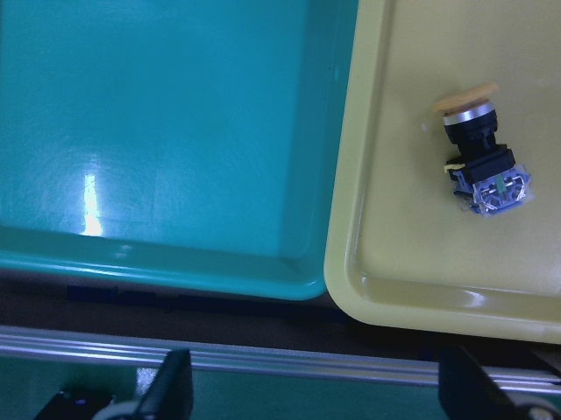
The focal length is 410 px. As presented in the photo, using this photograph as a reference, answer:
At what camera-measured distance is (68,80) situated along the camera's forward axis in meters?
0.255

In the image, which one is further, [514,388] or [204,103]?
[204,103]

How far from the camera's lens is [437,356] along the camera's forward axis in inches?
9.67

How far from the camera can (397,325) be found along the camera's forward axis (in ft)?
0.820

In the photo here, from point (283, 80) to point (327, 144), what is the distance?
0.050 m

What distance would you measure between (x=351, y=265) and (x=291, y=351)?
63mm

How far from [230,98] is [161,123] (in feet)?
0.152

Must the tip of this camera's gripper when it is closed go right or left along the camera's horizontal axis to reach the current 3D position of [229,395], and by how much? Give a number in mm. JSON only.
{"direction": "left", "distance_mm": 40}

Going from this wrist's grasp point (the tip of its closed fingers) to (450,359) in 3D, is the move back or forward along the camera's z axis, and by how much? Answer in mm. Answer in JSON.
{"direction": "back", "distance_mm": 24}

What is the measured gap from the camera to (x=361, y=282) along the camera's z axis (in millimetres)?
262

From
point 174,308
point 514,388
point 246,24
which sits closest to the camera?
point 514,388

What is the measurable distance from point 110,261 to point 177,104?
0.106 m

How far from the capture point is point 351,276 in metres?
0.249

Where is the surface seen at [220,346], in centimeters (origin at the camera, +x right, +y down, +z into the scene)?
(-3.5, 7.8, 23.3)

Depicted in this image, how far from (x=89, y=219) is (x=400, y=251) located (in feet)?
0.674

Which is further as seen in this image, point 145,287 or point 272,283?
point 145,287

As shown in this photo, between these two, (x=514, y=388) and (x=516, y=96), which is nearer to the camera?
(x=514, y=388)

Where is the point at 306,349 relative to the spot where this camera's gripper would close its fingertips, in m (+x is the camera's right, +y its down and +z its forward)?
(0.002, 0.025, 0.080)

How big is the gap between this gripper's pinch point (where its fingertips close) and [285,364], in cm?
6.4

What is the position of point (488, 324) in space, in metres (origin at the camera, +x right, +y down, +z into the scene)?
(0.128, 0.071, 0.252)

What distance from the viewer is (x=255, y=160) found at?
0.264 metres

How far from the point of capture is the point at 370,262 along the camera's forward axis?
27.3 centimetres

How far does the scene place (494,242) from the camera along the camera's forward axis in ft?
0.898

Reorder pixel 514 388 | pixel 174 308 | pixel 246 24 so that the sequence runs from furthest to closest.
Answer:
1. pixel 174 308
2. pixel 246 24
3. pixel 514 388

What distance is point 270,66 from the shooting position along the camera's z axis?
0.846ft

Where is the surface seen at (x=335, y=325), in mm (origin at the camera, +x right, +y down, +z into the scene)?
(36, 79, 279)

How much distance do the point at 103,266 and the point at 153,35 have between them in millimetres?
146
